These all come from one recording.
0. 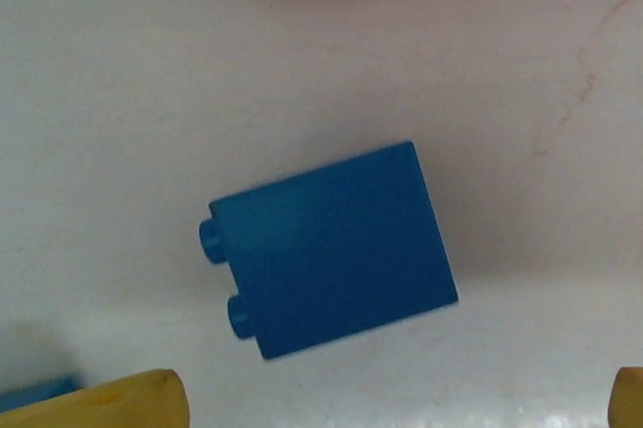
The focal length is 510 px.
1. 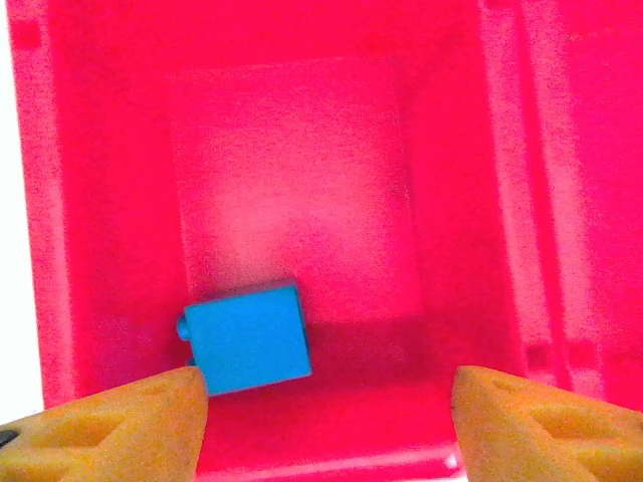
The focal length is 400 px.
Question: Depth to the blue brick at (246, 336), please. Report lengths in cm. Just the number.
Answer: 13

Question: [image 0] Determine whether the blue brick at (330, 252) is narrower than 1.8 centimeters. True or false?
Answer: False

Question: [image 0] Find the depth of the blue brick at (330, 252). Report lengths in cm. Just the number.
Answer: 9

